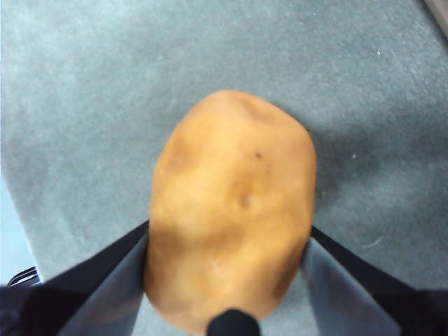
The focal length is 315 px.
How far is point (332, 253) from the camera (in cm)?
10.2
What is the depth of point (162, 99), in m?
0.16
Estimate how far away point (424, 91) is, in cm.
14.1
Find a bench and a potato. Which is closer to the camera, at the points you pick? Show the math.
Bench: pixel (84, 84), depth ~ 16.4 cm
Potato: pixel (231, 209), depth ~ 9.2 cm
Depths: 9.2 < 16.4
Closer: potato
